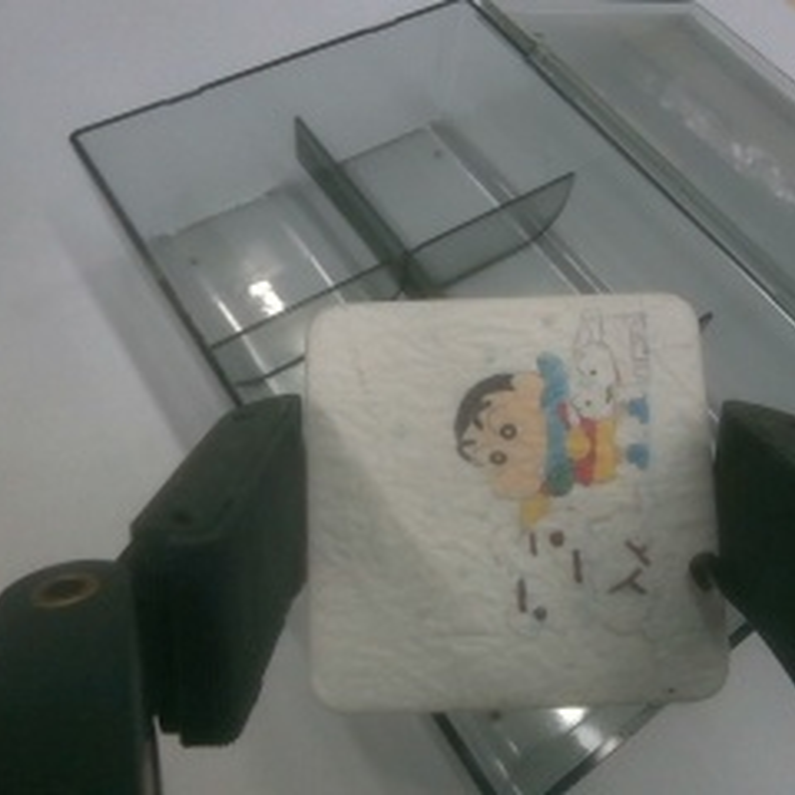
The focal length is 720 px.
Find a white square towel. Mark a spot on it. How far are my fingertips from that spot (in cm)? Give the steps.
Where the fingertips would meet: pixel (499, 439), depth ≈ 11.2 cm
White square towel: pixel (515, 521), depth ≈ 8.5 cm
Ahead = object depth - fingertip depth = 8.5 - 11.2 = -2.7 cm
Right of the fingertips ≈ 0.0 cm
Down from the fingertips ≈ 0.8 cm
Total distance = √(ahead² + right² + down²) = √((-2.7)² + 0.0² + 0.8²) = 2.8 cm
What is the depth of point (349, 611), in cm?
8.4
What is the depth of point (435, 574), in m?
0.084
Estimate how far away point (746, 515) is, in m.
0.080
